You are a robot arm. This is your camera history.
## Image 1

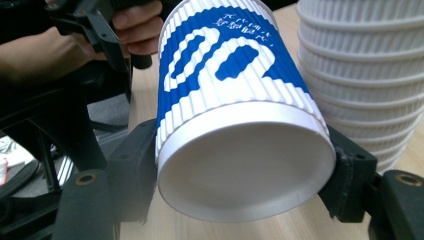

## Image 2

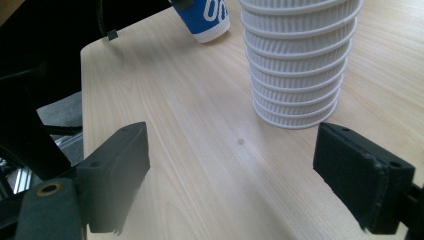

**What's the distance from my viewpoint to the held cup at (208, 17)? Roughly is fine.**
304 mm.

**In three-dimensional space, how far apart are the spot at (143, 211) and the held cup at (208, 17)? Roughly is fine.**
258 mm.

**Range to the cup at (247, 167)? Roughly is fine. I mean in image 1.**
70 mm.

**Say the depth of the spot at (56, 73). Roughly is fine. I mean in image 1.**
349 mm.

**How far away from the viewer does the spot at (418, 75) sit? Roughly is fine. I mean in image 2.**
200 mm.

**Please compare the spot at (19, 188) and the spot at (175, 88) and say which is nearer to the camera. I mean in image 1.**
The spot at (175, 88).

